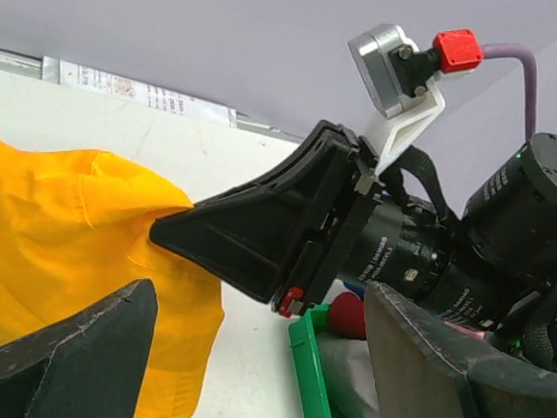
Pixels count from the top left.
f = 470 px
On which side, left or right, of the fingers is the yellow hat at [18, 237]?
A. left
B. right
A. left
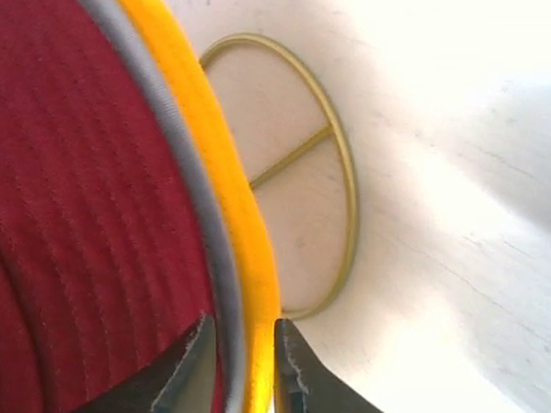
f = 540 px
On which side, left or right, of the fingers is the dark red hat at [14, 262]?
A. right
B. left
B. left
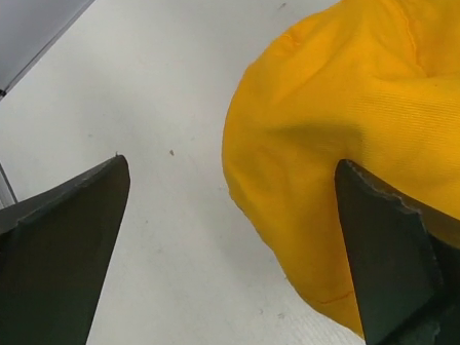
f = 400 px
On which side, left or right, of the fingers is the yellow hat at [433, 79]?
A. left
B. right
B. right
